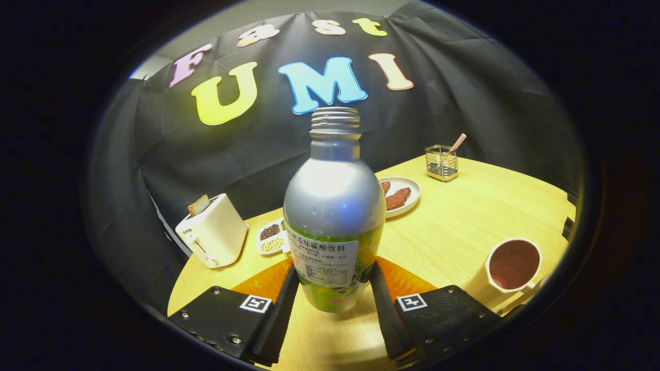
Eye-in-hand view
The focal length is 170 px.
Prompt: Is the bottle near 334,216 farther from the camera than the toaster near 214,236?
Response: no

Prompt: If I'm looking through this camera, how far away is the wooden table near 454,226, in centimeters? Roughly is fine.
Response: The depth is 27 centimeters.

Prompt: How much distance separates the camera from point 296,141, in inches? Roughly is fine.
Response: 23 inches, roughly.

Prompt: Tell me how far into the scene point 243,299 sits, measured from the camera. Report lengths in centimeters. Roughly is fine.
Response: Roughly 6 centimeters from the viewpoint.

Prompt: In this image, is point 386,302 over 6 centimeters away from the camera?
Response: yes

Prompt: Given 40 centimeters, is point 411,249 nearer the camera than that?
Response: yes

